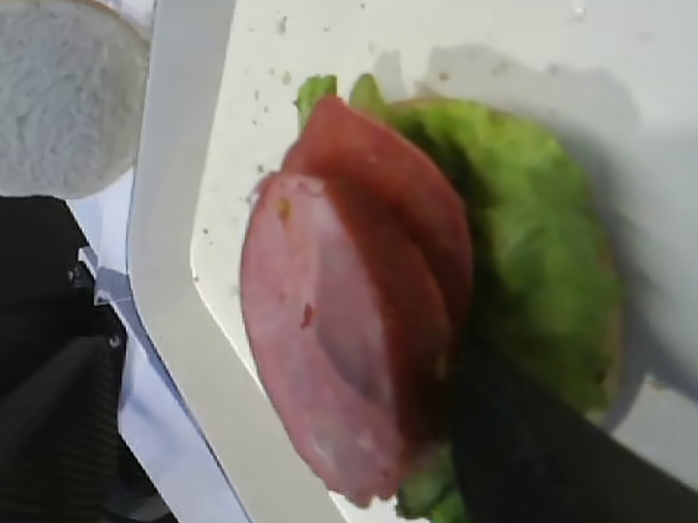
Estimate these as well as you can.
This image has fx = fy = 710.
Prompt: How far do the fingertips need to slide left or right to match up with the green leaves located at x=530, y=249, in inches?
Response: right 1.7 in

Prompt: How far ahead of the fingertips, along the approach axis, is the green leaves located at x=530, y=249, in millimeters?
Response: about 13 mm

